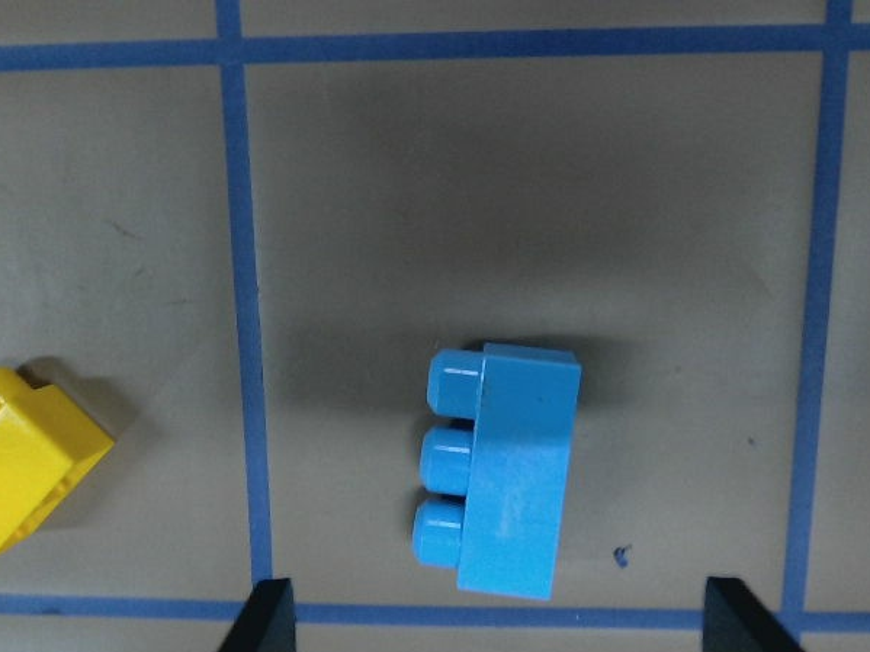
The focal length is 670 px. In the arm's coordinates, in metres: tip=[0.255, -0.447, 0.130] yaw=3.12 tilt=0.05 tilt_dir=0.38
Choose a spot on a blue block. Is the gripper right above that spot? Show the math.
Blue block: pixel (496, 533)
Where the gripper would land: (499, 466)
Gap right in the image ≈ -0.001 m
Gap up in the image ≈ -0.027 m
Image right, in the arm's axes = (cos(yaw), sin(yaw)) = (cos(3.12), sin(3.12)) = (-1.000, 0.022)
Image up, in the arm's axes = (-sin(yaw), cos(yaw)) = (-0.022, -1.000)
Move = gap right × image right + gap up × image up = -0.001 × (-1.000, 0.022) + (-0.027) × (-0.022, -1.000) = (0.002, 0.027) m
Target = tip + move = (0.255, -0.447) + (0.002, 0.027) = (0.257, -0.420) m
Distance to move = √(0.002² + 0.027²) = 0.027 m
Lined up (within 0.02 m)? 0.027 ≥ 0.02, so no
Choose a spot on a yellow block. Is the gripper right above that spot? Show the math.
Yellow block: pixel (44, 443)
Where the gripper would land: (499, 466)
Gap right in the image ≈ -0.178 m
Gap up in the image ≈ 0.011 m
Image right, in the arm's axes = (cos(yaw), sin(yaw)) = (cos(3.12), sin(3.12)) = (-1.000, 0.022)
Image up, in the arm's axes = (-sin(yaw), cos(yaw)) = (-0.022, -1.000)
Move = gap right × image right + gap up × image up = -0.178 × (-1.000, 0.022) + 0.011 × (-0.022, -1.000) = (0.178, -0.015) m
Target = tip + move = (0.255, -0.447) + (0.178, -0.015) = (0.433, -0.462) m
Distance to move = √(0.178² + (-0.015)²) = 0.179 m
Lined up (within 0.02 m)? 0.179 ≥ 0.02, so no
